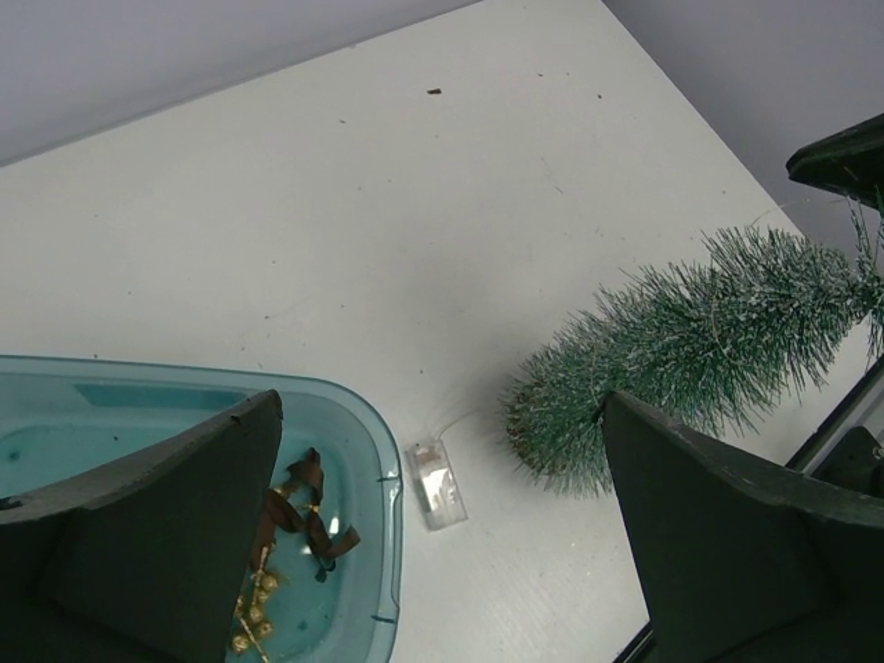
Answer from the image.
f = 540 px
If the wrist turned the camera away from the blue tray located at (72, 415), would it be turning left or right? Right.
Poking the gold ball located at (241, 642) so it moves toward the image's vertical centre line: right or left side? Left.
If the robot turned its wrist camera as little as possible so that the blue tray located at (72, 415) ended up dead centre, would it turn right or left? Left.
